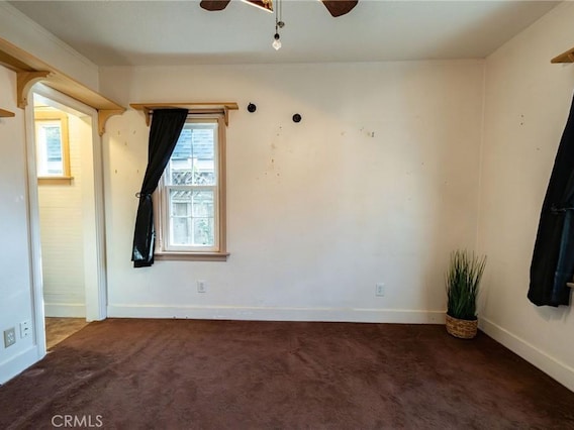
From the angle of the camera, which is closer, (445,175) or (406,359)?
(406,359)

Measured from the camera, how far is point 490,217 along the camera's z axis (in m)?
2.64

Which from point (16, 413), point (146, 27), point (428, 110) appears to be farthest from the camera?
point (428, 110)

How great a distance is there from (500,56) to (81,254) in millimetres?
4582

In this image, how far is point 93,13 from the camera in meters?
1.92

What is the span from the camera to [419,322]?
2.84m

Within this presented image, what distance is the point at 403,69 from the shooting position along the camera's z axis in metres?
2.74

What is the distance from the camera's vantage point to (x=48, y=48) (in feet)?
7.04

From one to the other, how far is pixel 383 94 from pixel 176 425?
3125 mm

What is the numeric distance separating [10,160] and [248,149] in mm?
1843

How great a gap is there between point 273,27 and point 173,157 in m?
1.56

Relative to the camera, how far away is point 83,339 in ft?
7.85

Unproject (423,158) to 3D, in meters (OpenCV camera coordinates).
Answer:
(1.36, -0.56, 2.78)

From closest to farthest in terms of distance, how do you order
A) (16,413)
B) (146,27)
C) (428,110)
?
(16,413) < (146,27) < (428,110)

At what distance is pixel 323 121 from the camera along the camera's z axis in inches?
109

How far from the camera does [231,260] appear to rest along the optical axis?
2.85 metres

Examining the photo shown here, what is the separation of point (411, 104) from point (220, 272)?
258 centimetres

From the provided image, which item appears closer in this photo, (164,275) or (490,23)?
(490,23)

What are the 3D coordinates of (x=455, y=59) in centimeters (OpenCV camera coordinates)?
(162, -151, 271)

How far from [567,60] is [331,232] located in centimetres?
206

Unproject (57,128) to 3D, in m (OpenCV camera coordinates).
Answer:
(-2.48, -0.93, 2.82)

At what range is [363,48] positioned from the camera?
2509mm

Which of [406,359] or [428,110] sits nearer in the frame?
[406,359]
